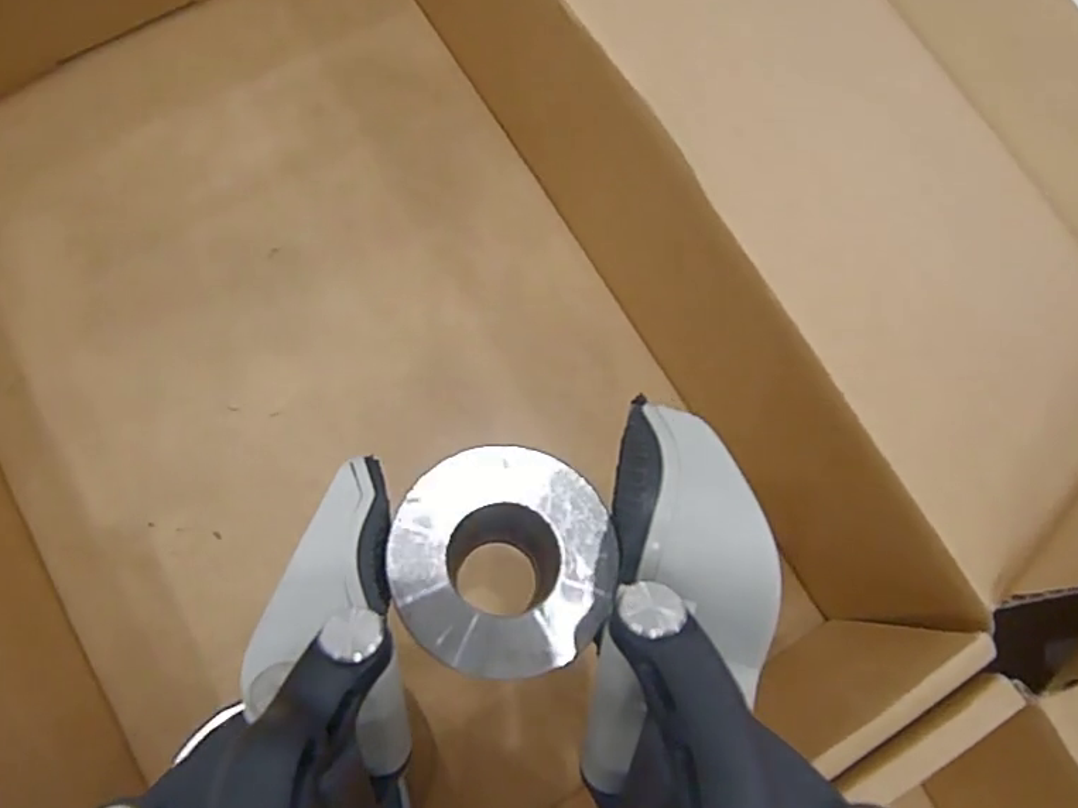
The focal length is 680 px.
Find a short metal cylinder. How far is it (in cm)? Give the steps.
Location: (457, 496)
Endpoints: (502, 447), (502, 678)
Span in pixels = 678 - 447 = 231 px
Actual span ≈ 3.8 cm
Depth = focal length * actual span / span in pixels = 680 * 3.8 / 231 = 11.2 cm
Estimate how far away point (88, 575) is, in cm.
20.4
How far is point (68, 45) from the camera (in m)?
0.231
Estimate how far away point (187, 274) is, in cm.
22.4
